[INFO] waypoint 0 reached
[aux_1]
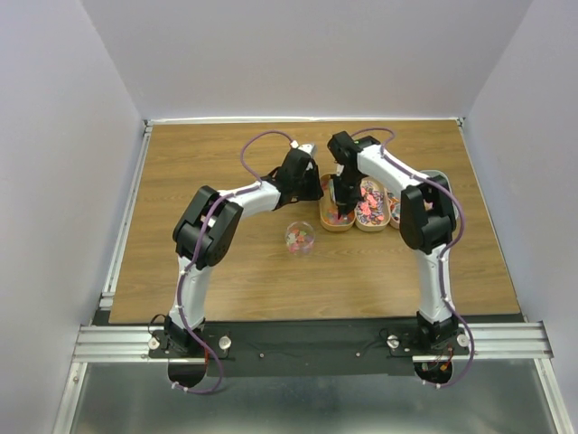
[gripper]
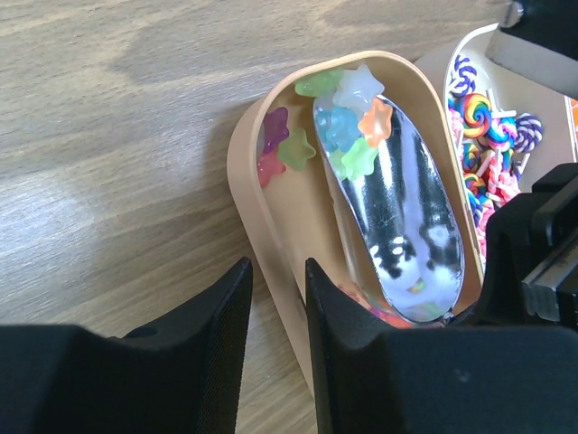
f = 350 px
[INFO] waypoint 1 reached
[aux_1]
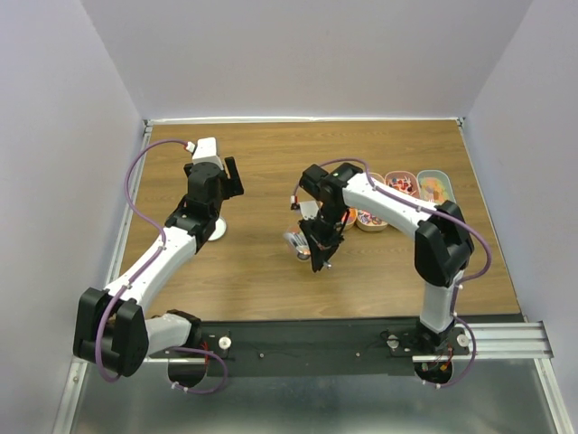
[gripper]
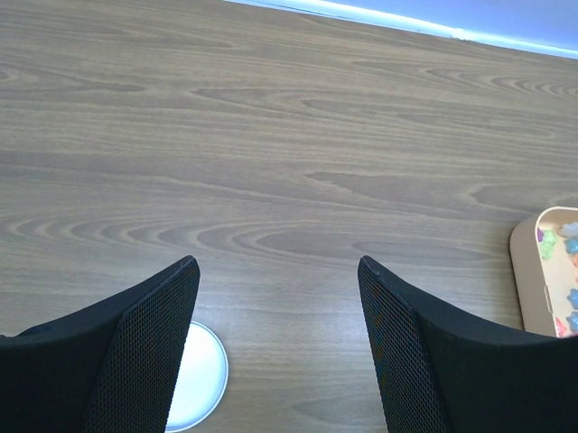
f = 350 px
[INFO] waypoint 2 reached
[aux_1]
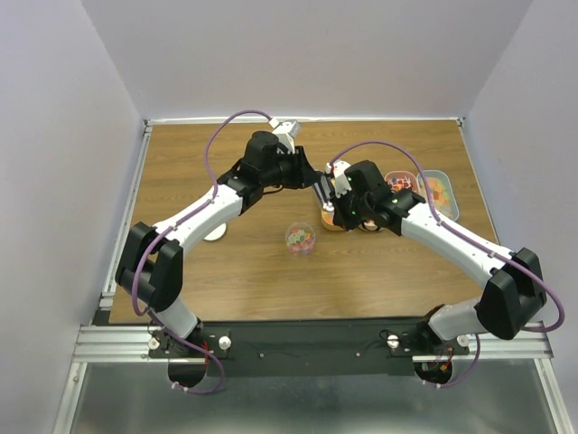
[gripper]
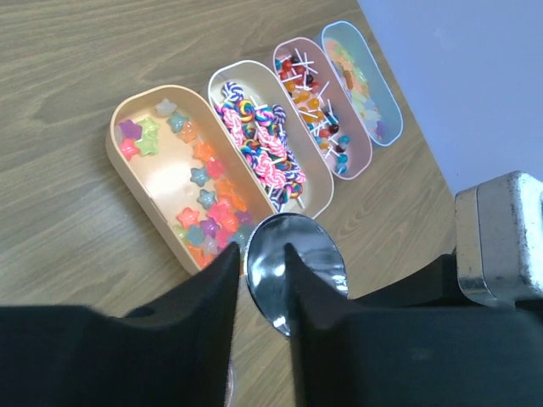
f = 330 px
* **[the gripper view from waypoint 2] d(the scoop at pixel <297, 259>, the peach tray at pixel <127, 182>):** 23 cm.
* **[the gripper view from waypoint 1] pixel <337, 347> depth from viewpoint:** 32 cm.
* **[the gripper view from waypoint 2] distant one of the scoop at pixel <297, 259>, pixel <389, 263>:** Pixel <389, 263>.
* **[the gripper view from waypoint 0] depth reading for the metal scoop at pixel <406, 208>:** 15 cm.
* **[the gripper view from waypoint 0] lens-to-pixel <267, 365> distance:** 18 cm.
